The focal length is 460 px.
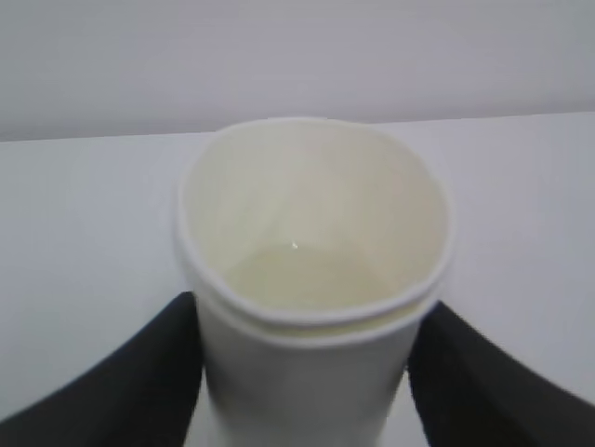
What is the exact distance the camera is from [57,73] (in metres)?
0.329

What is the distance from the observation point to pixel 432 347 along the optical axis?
100 millimetres

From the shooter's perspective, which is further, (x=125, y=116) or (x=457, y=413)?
(x=125, y=116)

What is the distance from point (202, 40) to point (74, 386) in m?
0.309

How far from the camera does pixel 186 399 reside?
106mm

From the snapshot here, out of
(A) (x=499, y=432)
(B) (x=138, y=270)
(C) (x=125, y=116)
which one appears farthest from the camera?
(C) (x=125, y=116)

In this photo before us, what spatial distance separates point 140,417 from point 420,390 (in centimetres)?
6.4

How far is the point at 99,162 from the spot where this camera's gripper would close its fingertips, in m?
0.248

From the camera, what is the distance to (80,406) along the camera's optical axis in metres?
0.071

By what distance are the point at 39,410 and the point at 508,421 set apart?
70 millimetres

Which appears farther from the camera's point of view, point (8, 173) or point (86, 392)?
point (8, 173)

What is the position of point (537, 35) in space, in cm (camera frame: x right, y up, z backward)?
(22.0, 15.8, -42.3)

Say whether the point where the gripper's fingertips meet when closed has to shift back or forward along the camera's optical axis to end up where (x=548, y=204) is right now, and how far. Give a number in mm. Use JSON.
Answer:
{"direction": "forward", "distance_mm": 175}

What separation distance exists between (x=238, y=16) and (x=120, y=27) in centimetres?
8.4

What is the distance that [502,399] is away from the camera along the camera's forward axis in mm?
72

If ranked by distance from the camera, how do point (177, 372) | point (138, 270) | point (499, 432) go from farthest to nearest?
point (138, 270) → point (177, 372) → point (499, 432)

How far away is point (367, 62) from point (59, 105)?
24.6 centimetres

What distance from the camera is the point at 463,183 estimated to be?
0.310 meters

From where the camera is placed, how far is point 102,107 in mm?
350

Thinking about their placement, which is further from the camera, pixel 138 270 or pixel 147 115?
pixel 147 115

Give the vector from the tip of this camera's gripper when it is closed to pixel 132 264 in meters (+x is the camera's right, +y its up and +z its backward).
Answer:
(-0.088, 0.003, -0.118)

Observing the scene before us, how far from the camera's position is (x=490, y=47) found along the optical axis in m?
0.416

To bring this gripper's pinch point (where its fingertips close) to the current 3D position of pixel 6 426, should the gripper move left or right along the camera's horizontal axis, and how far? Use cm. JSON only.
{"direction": "left", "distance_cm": 4.4}

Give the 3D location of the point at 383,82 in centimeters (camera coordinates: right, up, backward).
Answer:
(7.6, 11.1, -40.4)

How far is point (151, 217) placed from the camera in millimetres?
269

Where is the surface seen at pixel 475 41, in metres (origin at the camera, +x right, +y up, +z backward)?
(0.157, 0.147, -0.408)
